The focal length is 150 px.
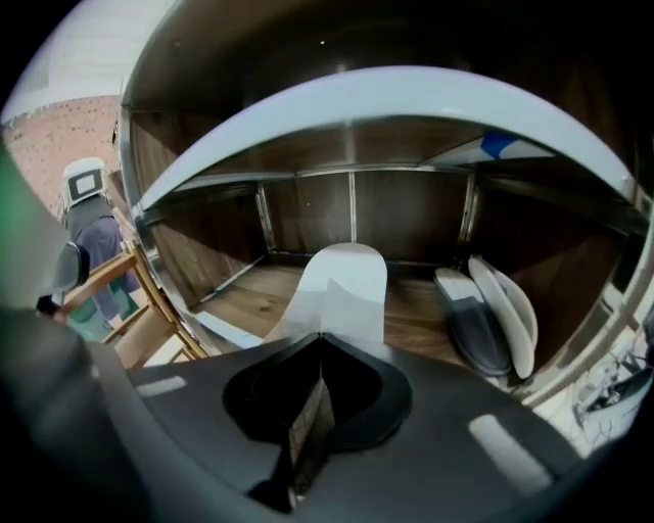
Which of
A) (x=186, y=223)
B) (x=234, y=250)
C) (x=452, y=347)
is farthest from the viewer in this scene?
(x=234, y=250)

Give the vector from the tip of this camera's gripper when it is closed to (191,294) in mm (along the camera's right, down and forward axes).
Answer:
(-353, 49, 231)

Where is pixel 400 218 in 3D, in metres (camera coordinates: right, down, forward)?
(0.224, -0.115, 0.420)

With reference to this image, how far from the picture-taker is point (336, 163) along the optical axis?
1.105ft

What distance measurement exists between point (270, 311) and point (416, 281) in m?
0.368

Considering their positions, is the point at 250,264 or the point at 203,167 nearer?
the point at 203,167

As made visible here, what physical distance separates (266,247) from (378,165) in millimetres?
508

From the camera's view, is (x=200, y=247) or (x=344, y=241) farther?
(x=344, y=241)

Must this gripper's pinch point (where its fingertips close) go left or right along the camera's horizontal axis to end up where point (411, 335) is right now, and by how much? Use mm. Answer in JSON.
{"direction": "right", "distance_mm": 161}

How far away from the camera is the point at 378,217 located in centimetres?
44.2

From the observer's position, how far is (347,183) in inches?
16.80

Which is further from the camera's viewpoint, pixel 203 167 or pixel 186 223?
pixel 186 223

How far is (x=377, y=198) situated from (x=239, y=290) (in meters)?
0.476

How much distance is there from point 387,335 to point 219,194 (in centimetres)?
56.2

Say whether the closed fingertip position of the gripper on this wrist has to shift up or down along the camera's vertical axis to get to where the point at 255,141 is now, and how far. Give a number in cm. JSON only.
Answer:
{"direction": "up", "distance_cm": 12.6}

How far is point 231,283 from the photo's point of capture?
43.5 cm

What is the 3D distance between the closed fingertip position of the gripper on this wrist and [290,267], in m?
0.404

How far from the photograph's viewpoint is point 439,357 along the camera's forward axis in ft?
0.612

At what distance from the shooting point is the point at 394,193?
394 mm

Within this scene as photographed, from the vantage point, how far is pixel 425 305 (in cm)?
28.7

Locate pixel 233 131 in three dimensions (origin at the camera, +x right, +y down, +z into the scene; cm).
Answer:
(-6.3, -8.8, 8.0)

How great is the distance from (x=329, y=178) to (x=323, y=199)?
0.070 meters

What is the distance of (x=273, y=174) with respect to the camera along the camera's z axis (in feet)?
1.193

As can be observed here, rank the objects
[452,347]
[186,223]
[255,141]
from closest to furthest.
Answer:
[255,141], [452,347], [186,223]

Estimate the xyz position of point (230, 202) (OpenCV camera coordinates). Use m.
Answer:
(-0.303, -0.177, 0.441)

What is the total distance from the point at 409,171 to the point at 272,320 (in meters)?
0.498

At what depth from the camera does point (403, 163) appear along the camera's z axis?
336 mm
